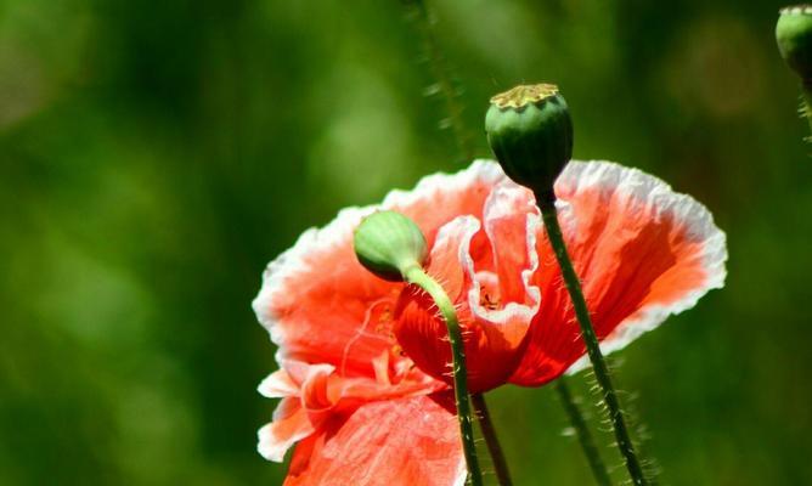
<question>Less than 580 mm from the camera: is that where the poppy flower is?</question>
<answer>Yes.</answer>
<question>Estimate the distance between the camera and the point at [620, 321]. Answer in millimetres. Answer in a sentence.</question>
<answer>From where the picture was taken, the point at [620, 321] is about 447 mm away.</answer>
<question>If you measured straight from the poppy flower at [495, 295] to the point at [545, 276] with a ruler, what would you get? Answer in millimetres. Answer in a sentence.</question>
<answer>The direct distance between the poppy flower at [495, 295] and the point at [545, 276] works out to 20 mm.</answer>
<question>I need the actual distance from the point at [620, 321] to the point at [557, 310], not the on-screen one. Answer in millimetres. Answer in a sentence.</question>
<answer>The actual distance between the point at [620, 321] and the point at [557, 310] is close to 13 mm.</answer>
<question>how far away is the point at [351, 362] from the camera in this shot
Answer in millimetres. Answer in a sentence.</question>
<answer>Along the camera's viewing axis, the point at [351, 362] is 467 mm out.</answer>
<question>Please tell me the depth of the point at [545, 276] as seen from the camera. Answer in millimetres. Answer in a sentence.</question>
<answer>The distance from the camera to the point at [545, 276] comes out to 443 mm.</answer>
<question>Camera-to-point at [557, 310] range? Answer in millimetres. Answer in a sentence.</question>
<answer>The distance between the lens and the point at [557, 310] is 444 mm.</answer>
